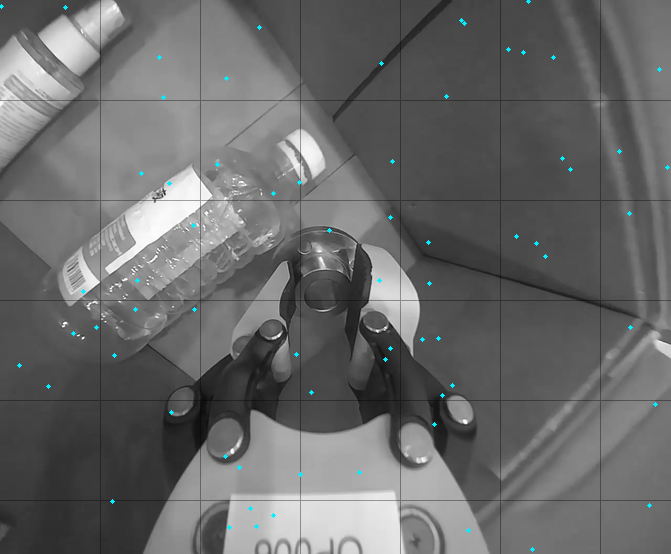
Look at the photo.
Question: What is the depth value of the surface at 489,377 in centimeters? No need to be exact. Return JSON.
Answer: {"estimate_cm": 12}

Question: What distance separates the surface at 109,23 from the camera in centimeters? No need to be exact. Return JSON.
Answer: {"estimate_cm": 13}

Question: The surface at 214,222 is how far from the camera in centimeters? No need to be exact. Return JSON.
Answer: {"estimate_cm": 14}

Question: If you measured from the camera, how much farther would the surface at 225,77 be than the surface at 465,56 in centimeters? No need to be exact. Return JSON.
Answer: {"estimate_cm": 9}

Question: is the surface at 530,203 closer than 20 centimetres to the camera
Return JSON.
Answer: {"estimate": true}

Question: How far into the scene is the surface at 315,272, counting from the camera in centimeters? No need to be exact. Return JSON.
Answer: {"estimate_cm": 12}

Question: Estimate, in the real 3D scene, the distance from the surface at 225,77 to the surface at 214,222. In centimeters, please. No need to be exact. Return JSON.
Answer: {"estimate_cm": 11}

